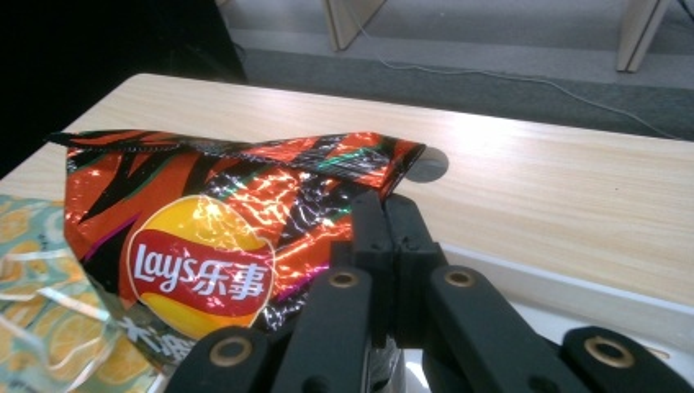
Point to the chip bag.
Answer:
(197, 252)

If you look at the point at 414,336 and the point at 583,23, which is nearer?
the point at 414,336

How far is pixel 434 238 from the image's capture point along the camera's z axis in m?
0.310

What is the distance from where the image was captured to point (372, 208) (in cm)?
9.6

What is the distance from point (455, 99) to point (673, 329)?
1364mm

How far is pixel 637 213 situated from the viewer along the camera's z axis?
0.939 feet

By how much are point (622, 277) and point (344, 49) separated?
1814 millimetres

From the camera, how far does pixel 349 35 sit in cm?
187.1

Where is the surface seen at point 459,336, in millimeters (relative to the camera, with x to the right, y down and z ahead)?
(18, 23, 58)

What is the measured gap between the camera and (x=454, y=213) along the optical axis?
0.319 m

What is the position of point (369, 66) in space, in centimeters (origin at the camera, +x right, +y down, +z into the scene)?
(10.9, -62.8, 171.8)

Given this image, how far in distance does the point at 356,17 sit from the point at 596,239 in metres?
1.874

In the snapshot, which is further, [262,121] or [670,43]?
[670,43]

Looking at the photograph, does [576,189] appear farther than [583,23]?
No

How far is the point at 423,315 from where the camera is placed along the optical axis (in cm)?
7.7

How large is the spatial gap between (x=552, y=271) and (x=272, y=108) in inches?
14.60

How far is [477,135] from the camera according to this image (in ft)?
1.228

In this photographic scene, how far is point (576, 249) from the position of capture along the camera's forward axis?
0.910ft
